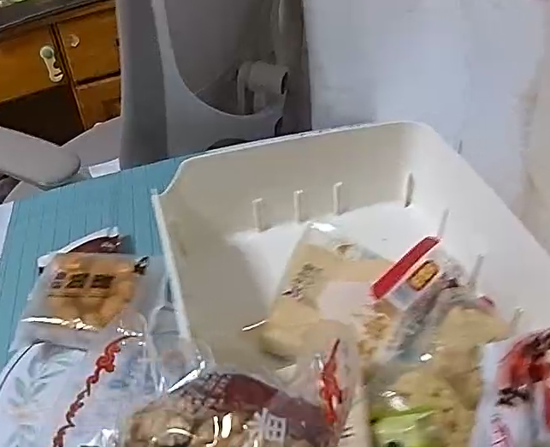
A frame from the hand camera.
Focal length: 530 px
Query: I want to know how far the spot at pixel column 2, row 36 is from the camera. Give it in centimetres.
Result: Roughly 100.1 cm
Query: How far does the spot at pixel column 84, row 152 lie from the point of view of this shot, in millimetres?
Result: Roughly 1023 mm
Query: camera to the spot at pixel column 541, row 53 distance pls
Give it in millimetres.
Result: Roughly 300 mm
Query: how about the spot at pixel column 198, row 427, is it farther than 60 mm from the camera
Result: Yes
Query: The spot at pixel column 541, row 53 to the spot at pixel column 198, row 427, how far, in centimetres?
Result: Roughly 31.9 cm
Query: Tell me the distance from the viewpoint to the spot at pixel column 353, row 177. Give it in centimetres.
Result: Roughly 47.9 cm
